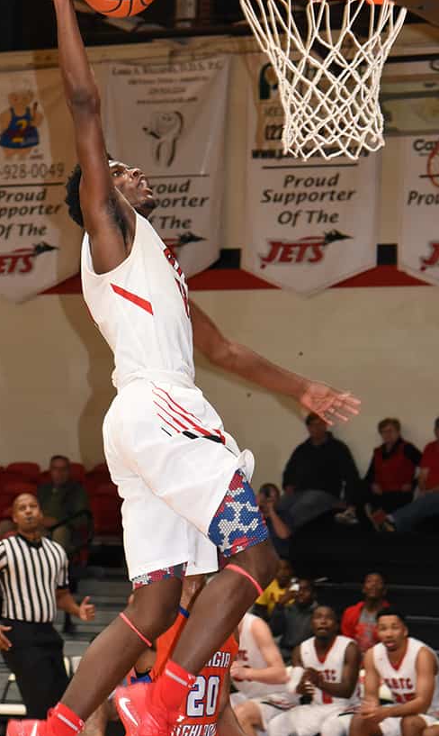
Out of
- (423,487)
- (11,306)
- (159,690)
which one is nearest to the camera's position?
(159,690)

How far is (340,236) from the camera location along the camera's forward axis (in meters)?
14.9

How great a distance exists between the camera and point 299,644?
35.4 feet

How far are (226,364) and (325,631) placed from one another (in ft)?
18.1

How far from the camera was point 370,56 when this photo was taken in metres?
6.44

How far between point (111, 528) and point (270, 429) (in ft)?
6.78

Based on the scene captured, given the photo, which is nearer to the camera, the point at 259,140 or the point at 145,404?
the point at 145,404

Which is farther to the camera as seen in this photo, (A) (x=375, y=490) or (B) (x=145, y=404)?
(A) (x=375, y=490)

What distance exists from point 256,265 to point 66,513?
335cm

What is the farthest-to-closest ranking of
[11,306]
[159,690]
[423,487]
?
1. [11,306]
2. [423,487]
3. [159,690]

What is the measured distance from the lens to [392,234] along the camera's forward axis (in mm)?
15101

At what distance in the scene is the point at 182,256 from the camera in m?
15.4

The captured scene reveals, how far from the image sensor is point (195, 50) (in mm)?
15554

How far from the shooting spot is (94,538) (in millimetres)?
15112

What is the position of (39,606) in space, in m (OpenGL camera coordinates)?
(-1.24, -1.64, -9.86)

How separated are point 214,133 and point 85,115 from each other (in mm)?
10893

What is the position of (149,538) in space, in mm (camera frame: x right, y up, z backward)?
(-220, -536, -4531)

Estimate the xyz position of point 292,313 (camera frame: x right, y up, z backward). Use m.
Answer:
(0.79, 0.59, -15.68)

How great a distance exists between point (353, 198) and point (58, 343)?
3.96m

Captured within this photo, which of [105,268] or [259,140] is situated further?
[259,140]

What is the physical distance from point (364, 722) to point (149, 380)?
5753mm

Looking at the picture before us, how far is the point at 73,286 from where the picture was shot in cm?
1639

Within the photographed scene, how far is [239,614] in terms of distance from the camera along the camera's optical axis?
14.4ft
